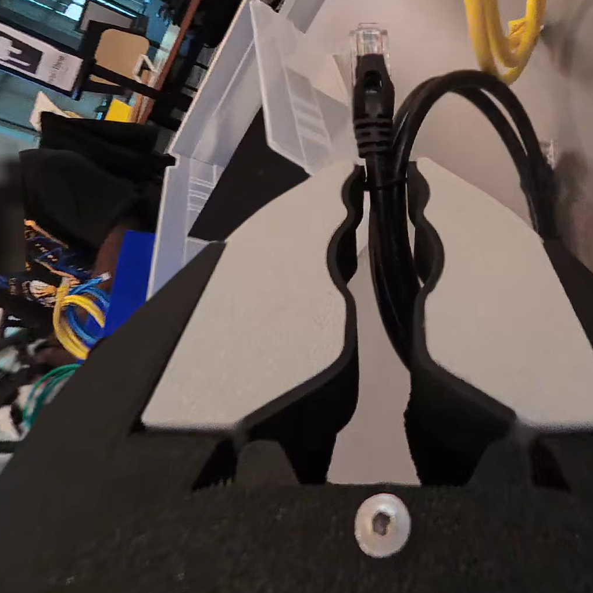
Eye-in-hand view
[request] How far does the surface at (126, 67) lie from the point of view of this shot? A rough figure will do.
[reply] 272 centimetres
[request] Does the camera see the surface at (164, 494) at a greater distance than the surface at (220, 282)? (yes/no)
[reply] no
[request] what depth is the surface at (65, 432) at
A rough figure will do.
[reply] 7 centimetres
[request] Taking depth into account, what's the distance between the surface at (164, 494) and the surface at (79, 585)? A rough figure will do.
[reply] 1 centimetre
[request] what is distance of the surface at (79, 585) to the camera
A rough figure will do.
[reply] 6 centimetres
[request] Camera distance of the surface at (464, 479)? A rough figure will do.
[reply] 21 centimetres
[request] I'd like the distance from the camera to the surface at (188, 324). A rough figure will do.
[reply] 8 centimetres
